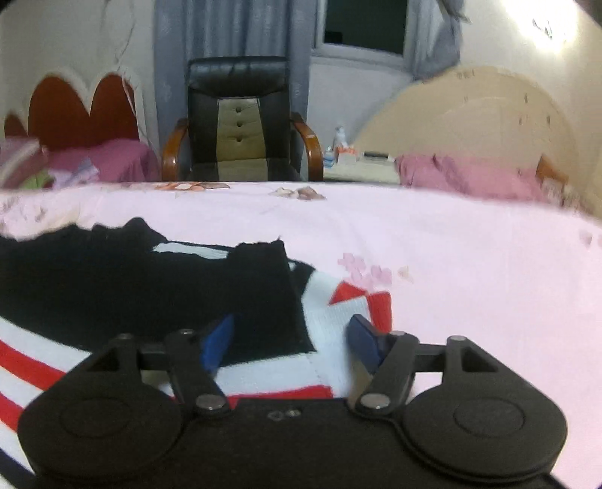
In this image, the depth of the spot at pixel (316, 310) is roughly 17 cm.
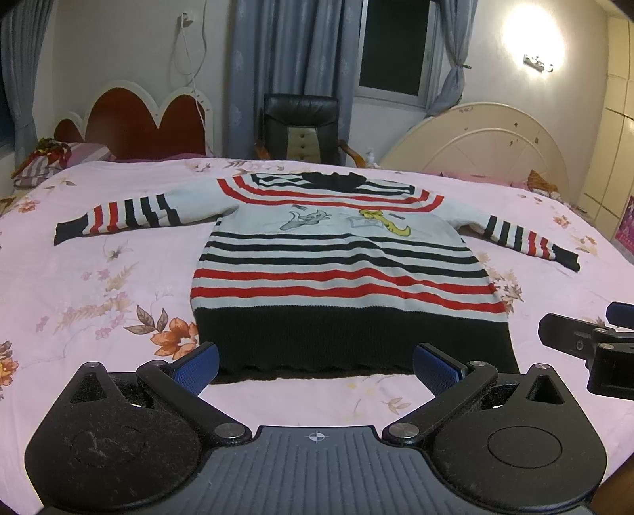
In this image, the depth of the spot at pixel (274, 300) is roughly 37 cm.
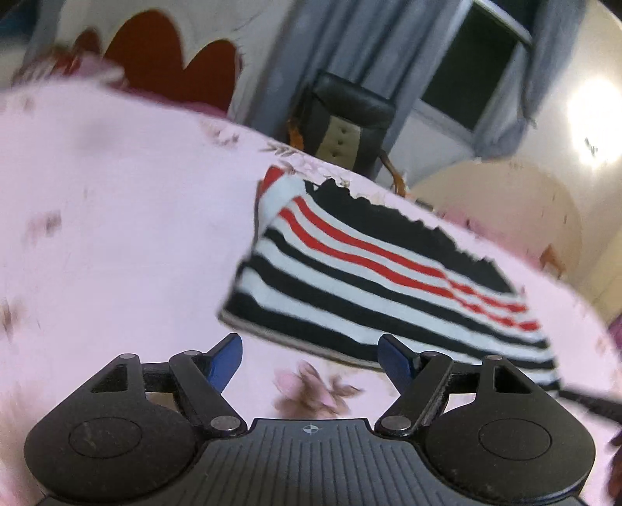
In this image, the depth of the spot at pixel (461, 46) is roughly 120 cm.
